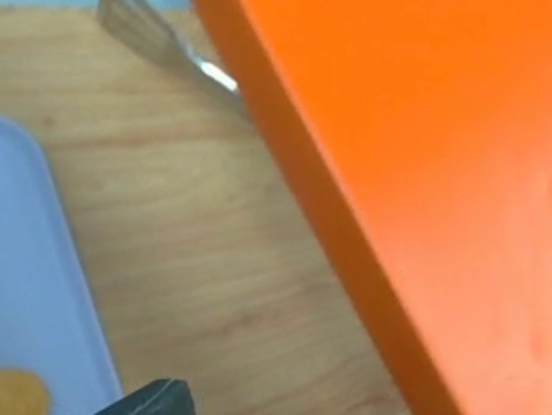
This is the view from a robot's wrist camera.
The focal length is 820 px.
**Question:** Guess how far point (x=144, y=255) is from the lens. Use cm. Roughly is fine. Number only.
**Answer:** 52

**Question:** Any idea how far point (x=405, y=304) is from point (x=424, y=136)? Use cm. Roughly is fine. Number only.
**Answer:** 4

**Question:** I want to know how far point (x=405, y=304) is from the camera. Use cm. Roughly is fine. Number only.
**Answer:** 17

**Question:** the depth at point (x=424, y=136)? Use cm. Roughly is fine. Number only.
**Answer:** 18

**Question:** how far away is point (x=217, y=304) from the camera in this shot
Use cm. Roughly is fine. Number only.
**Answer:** 52

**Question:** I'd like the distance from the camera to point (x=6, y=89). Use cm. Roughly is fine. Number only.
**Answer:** 55

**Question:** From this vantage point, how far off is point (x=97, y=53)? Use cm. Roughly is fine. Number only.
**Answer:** 60

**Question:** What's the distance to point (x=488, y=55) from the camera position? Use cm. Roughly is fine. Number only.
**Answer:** 20

